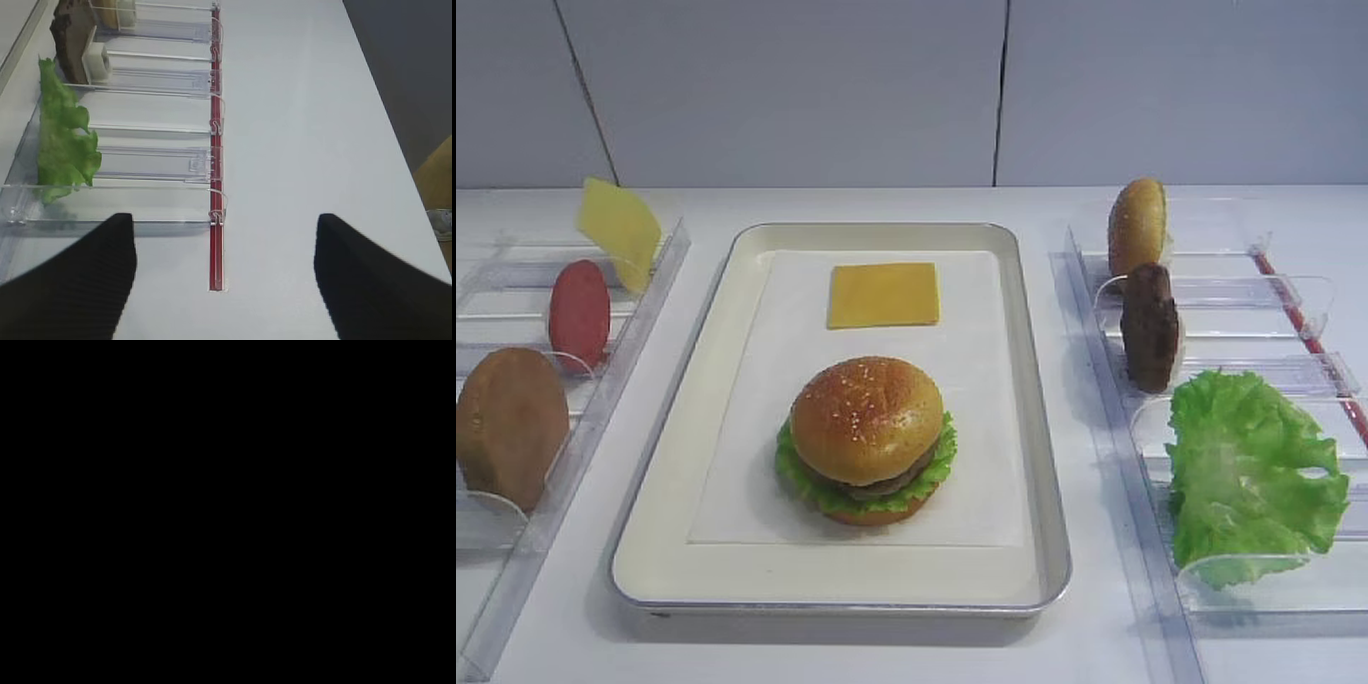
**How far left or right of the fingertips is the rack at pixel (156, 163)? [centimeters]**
left: 6.8

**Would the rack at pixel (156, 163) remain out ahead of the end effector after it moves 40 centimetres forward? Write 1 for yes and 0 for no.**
0

